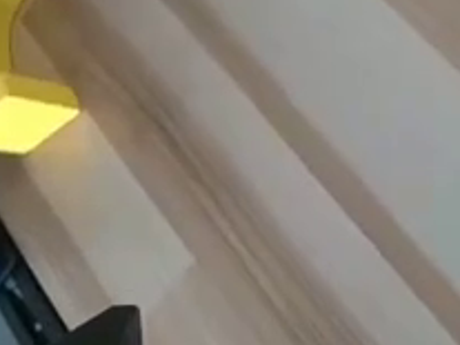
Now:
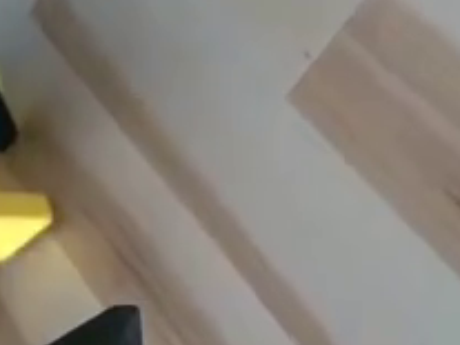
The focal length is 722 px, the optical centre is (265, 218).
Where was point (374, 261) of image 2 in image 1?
[406, 97]
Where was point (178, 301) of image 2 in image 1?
[203, 153]
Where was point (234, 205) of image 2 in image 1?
[262, 51]
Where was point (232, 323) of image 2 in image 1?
[258, 172]
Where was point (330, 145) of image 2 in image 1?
out of view
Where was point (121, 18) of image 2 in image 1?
out of view
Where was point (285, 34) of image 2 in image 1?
out of view
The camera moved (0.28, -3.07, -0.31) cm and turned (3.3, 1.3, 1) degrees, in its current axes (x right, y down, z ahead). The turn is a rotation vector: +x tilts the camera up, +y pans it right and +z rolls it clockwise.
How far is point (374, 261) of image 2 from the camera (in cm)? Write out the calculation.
In image 1: (406, 97)
Lens distortion: small
Without the rotation = (406, 97) rotated by (-3.3, -1.3, -1) degrees = (386, 138)
Disparity in y = 138 − 261 = -123 px
Pixels from centre = 138 − 218 = -80 px
Depth = (focal length × move down − pixels from centre × move ahead) ÷ disparity = (722 × (-3.07) − (-80) × (-0.31)) ÷ (-123) = (-2216.54 − 24.8) ÷ (-123) = -2241.34 ÷ (-123) = 18.2 cm
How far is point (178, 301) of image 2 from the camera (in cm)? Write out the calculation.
In image 1: (203, 153)
Lens distortion: small
Without the rotation = (203, 153) rotated by (-3.3, -1.3, -1) degrees = (186, 196)
Disparity in y = 196 − 301 = -105 px
Pixels from centre = 196 − 218 = -22 px
Depth = (focal length × move down − pixels from centre × move ahead) ÷ disparity = (722 × (-3.07) − (-22) × (-0.31)) ÷ (-105) = (-2216.54 − 6.82) ÷ (-105) = -2223.36 ÷ (-105) = 21.2 cm
